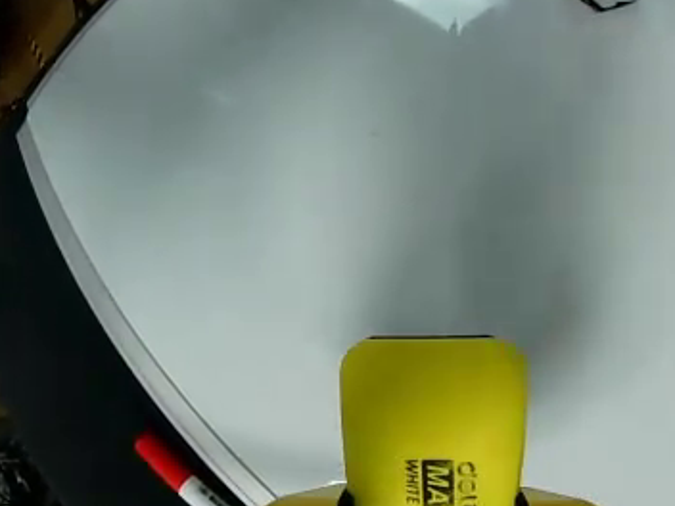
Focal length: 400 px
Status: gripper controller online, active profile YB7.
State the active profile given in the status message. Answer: The active profile is YB7.
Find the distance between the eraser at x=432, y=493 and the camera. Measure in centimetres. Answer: 8.9
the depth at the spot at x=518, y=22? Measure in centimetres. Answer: 18.2
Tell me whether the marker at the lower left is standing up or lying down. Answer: The marker is lying down.
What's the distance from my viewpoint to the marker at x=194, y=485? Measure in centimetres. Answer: 18.3
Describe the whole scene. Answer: A yellow block with dark printed lettering is at the bottom of the view, in front of a large pale board with a light-coloured edge. A red and white marker lies near the board's edge at the lower left, with a dark area beyond it. Part of a black outlined shape shows at the top right.
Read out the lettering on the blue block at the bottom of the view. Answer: The block at the bottom is yellow, not blue, and its partly visible dark lettering includes "WHITE" and "MA".
